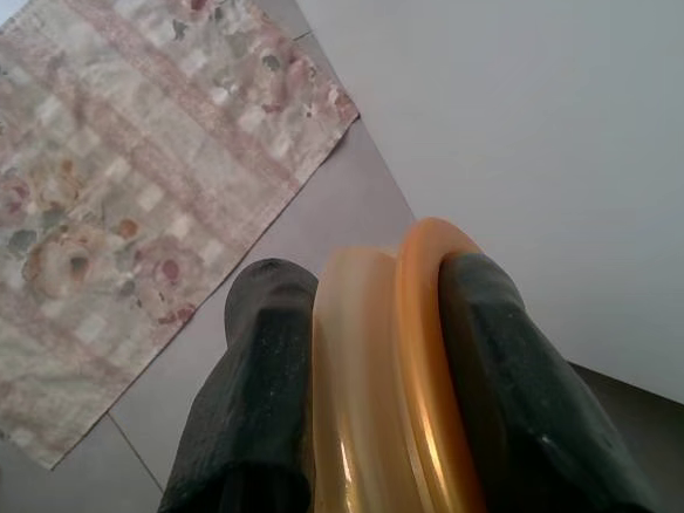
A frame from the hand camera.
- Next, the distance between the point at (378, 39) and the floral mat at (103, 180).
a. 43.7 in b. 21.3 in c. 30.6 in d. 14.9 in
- d
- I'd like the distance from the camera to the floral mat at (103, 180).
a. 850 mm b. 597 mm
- b
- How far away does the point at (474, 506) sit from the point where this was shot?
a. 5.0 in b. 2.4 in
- b
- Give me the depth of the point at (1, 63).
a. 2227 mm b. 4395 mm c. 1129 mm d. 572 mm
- d
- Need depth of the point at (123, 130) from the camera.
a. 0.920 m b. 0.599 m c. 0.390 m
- b
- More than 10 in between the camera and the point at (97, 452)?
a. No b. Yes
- b
